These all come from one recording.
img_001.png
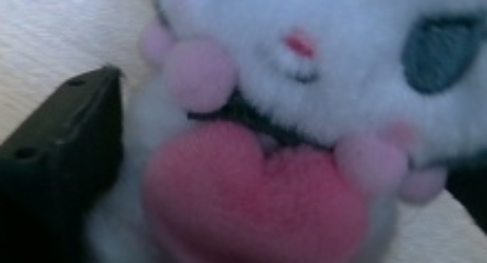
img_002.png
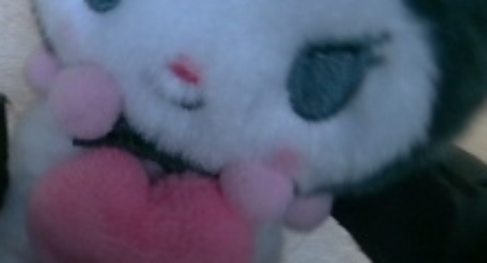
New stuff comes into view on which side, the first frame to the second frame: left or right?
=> right
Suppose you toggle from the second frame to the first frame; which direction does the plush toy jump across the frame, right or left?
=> right
